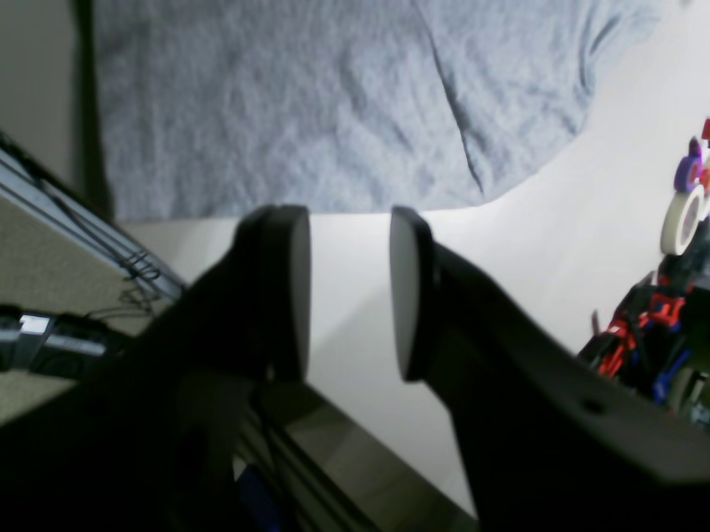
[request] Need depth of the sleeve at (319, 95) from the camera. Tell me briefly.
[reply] Looks like 19.8 centimetres.
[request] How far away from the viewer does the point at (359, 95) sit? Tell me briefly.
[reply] Around 21.3 centimetres.
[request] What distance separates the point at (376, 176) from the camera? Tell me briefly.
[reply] The depth is 24.0 centimetres.
